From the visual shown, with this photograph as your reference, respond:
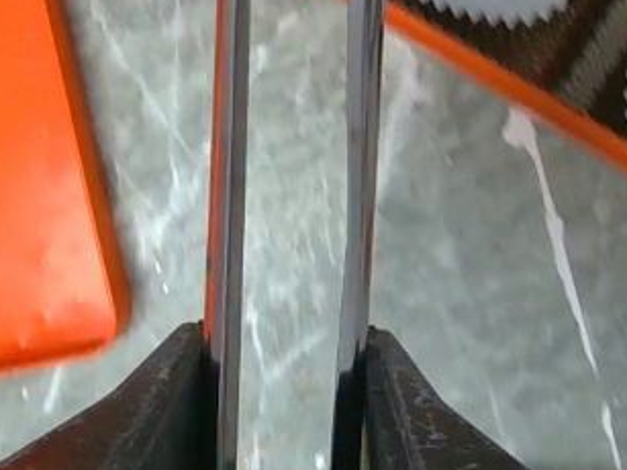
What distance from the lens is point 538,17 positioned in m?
0.254

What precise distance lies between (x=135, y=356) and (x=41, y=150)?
80mm

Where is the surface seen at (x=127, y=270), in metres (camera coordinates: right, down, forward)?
(-0.066, 0.013, 0.315)

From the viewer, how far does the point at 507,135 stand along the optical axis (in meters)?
0.293

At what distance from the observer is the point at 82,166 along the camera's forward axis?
0.979 ft

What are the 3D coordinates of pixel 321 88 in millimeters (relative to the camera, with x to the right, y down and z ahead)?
(3, -49, 298)

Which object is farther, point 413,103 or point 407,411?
point 413,103

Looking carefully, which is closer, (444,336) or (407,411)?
(407,411)

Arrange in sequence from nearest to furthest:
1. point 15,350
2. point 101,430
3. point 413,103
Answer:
point 101,430, point 413,103, point 15,350

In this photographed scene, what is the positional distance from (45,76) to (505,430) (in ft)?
0.659

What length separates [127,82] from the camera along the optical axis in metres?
0.306

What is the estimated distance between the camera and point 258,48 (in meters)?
0.299

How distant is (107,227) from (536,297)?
15.0cm

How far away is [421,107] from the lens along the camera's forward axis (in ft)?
0.964

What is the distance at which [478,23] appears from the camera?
25.6 cm

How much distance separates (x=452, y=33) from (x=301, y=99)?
0.063 meters

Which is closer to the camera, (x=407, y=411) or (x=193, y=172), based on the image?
(x=407, y=411)

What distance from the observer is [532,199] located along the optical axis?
0.294 m

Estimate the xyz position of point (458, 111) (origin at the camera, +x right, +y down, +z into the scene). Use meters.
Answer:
(0.048, -0.041, 0.293)

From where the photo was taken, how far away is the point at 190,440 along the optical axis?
98 millimetres

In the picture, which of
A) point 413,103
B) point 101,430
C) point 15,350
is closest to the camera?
point 101,430

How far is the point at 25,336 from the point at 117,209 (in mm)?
58

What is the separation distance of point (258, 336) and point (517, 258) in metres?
0.094
